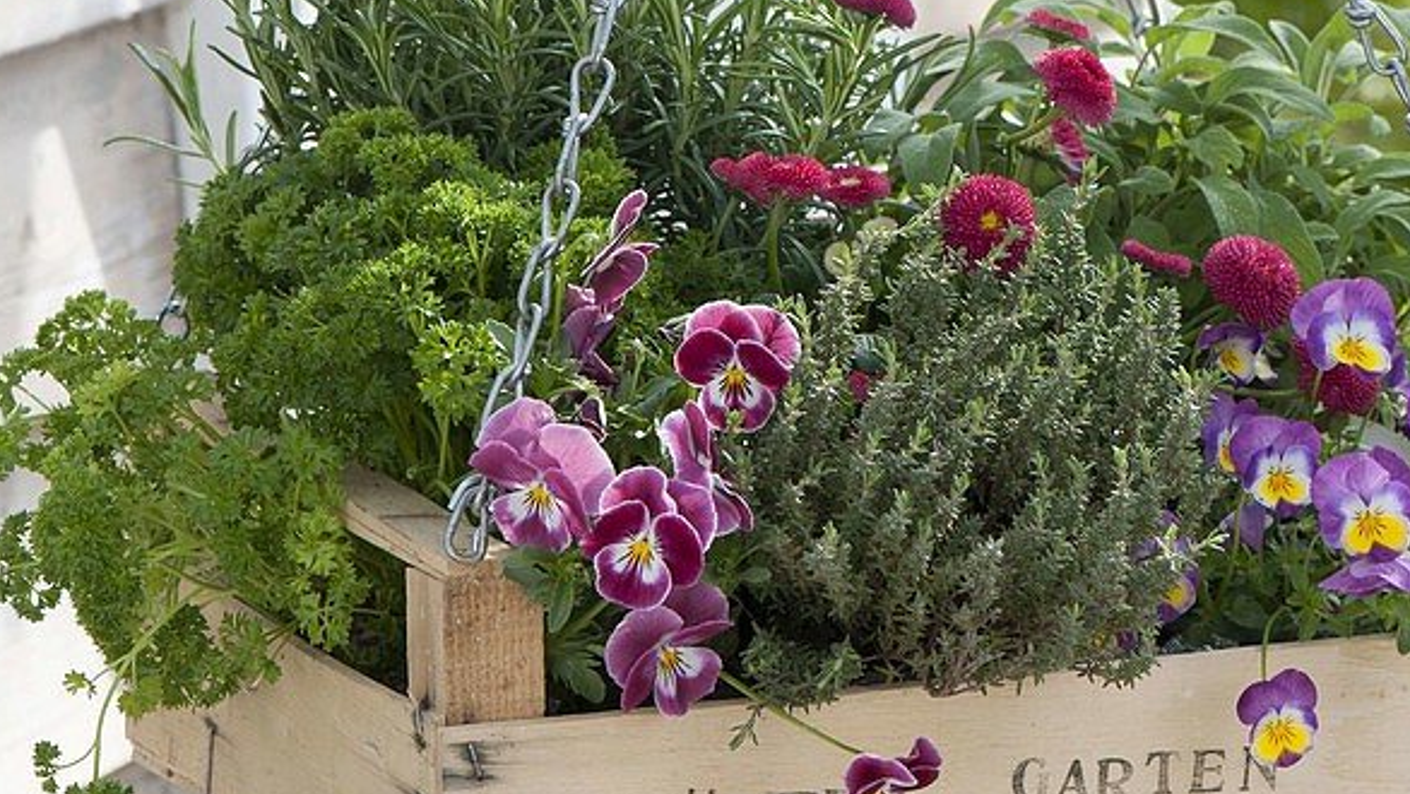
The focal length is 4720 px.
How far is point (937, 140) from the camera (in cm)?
186.3
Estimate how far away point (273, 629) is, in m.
1.744
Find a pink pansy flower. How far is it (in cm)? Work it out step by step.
Position in the image: (542, 475)
Edge pixels: (508, 405), (573, 542)
Apparent size = √((573 - 508)² + (542 - 405)²) = 152 px
True size ≈ 5.2 cm
Depth = focal length × true size / apparent size = 4720 × 5.2 / 152 = 161.5 cm
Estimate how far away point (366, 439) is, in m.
1.740
